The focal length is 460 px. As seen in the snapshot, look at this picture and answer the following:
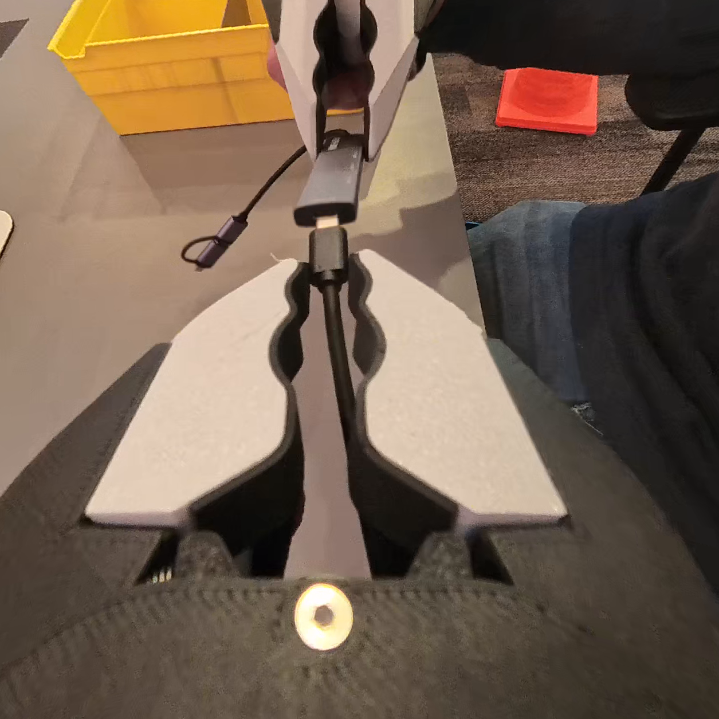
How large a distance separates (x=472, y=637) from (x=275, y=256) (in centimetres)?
34.9

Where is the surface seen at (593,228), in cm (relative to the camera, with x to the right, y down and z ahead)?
(19.1, -11.3, 38.8)

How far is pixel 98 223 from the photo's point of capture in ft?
1.30

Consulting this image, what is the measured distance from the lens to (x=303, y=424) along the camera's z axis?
31.0 cm

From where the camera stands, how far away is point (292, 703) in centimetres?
4.8

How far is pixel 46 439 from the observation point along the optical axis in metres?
0.31

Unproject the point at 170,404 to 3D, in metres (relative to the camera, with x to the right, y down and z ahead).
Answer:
(-0.033, 0.007, 0.079)

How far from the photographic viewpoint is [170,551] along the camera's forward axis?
6.4cm

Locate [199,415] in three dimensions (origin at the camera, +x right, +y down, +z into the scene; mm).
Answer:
(-28, 9, 77)

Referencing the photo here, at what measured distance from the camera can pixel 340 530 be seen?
28.3 cm

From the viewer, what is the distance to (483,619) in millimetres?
54

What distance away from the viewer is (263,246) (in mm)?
376

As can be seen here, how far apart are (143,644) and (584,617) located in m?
0.05

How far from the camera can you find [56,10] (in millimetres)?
584
